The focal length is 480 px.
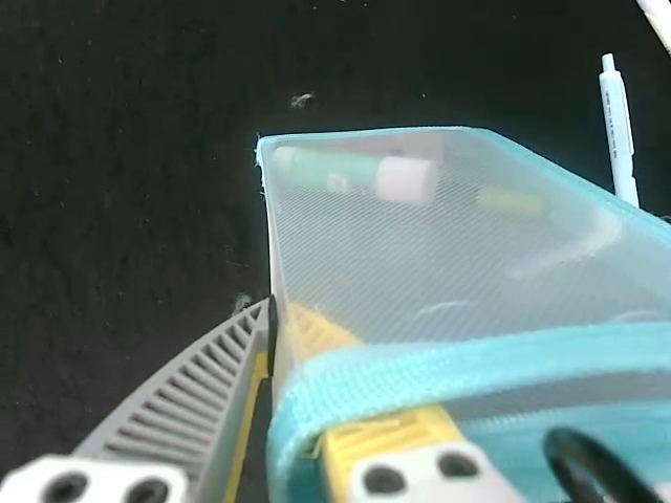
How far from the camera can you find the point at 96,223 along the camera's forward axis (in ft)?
0.917

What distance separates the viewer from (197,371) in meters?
0.105

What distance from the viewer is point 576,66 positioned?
27.9cm

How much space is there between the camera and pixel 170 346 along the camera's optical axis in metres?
0.285

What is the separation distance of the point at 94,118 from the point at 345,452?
0.261 meters

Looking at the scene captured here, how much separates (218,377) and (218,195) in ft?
0.619

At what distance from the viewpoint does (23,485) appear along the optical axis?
6.8 centimetres

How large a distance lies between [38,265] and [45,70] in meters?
0.112

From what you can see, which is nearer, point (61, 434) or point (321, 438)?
point (321, 438)

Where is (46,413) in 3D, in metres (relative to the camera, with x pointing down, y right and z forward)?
(0.102, -0.167, 0.288)

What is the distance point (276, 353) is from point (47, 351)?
226 millimetres

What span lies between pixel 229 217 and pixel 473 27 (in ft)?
0.588

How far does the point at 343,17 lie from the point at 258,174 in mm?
102

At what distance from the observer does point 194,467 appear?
0.260ft

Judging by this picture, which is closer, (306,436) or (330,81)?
(306,436)

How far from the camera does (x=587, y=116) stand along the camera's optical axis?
0.282m

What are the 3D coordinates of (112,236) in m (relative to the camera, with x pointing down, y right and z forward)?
(-0.005, -0.124, 0.280)

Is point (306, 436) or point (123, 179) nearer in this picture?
point (306, 436)

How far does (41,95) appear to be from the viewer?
274 millimetres

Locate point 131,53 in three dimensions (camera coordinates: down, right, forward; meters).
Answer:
(-0.108, -0.109, 0.273)

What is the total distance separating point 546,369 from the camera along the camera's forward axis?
0.291 ft
